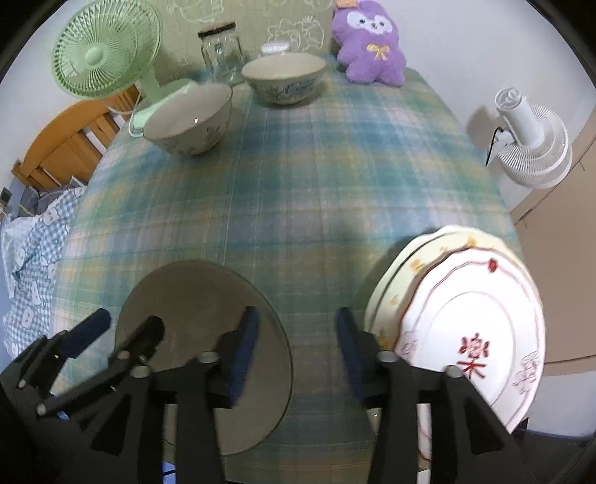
The surface at 425,361 is at a depth of 5 inches.
Comparing the surface at 211,137 with the surface at 451,319, the nearer to the camera is the surface at 451,319.
The surface at 395,194 has a depth from the camera of 9 inches.
In camera coordinates, the surface at 326,404 has a depth of 6 inches.
Measured point to point, the surface at 395,194 and the surface at 425,361 are 7 inches apart.
The distance between the lens and the surface at 473,357 is 5 inches.
Measured from the camera, the surface at 293,414 is 6 inches away.
